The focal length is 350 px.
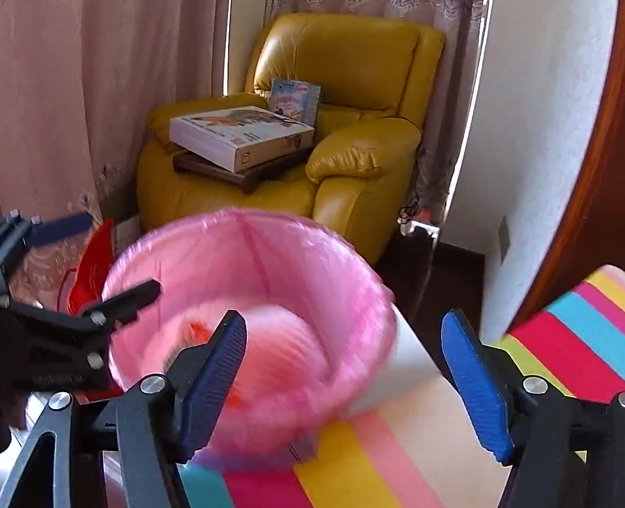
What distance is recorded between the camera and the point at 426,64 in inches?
45.49

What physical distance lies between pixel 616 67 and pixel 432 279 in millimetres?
1214

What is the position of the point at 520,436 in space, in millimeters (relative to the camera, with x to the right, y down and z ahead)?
(47, 44, 61)

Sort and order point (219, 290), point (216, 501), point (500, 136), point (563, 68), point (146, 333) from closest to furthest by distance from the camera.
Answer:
1. point (216, 501)
2. point (146, 333)
3. point (219, 290)
4. point (563, 68)
5. point (500, 136)

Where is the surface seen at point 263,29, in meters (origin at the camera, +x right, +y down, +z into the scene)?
(-0.274, -1.115, 1.458)

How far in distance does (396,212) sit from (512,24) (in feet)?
2.98

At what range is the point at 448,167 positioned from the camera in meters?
1.49

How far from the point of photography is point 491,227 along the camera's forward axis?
54.12 inches

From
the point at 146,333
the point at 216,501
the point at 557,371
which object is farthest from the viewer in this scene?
the point at 146,333

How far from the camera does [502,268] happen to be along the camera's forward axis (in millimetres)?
1038

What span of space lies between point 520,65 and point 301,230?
4.003ft

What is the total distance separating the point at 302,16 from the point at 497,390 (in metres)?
1.63

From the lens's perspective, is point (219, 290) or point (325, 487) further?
point (219, 290)

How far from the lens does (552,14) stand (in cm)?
79.6

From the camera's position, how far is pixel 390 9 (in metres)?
1.28

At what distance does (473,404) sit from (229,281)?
33.9cm

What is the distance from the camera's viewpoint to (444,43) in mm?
1167

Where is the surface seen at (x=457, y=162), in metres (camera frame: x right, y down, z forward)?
(0.667, -0.421, 1.462)

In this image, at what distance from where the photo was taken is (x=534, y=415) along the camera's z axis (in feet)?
0.20

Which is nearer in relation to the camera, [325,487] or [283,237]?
[325,487]

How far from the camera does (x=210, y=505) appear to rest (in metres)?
0.16

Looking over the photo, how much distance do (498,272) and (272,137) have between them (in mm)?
889

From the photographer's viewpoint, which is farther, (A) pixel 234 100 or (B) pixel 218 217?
(A) pixel 234 100
